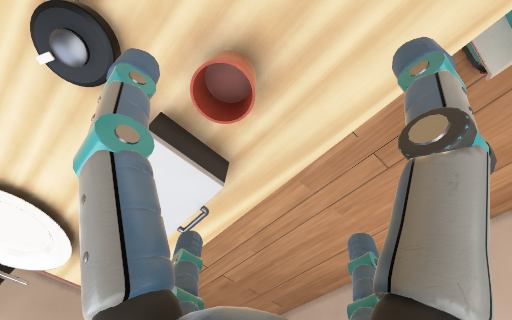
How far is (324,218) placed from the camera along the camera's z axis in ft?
4.894

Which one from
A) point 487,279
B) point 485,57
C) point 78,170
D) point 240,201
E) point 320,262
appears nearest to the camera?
point 487,279

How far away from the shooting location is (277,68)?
300 millimetres

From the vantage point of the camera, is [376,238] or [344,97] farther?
[376,238]

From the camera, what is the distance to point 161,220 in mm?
56

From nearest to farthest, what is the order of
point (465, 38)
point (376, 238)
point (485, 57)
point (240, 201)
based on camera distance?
point (465, 38), point (240, 201), point (485, 57), point (376, 238)

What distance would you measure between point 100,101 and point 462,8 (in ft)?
1.144

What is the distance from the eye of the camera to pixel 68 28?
263 millimetres

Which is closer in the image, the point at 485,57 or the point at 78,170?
the point at 78,170

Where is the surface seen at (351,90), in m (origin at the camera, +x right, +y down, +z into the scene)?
(0.119, -0.086, 0.311)

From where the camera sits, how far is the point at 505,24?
79.3cm

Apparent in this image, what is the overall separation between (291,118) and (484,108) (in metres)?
1.211

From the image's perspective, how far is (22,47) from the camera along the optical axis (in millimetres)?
299

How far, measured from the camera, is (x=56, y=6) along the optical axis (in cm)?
25.3

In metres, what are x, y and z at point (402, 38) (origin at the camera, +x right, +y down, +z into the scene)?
(0.162, -0.134, 0.277)

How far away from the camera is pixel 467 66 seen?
98.9 centimetres

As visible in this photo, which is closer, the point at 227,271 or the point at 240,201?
the point at 240,201

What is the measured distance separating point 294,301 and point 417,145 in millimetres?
2306

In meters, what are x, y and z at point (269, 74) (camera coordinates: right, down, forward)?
(0.016, -0.104, 0.304)

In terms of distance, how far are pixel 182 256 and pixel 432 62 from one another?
0.444ft

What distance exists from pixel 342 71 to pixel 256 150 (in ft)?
0.502

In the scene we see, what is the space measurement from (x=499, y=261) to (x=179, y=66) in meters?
1.806

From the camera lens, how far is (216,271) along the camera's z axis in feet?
6.050
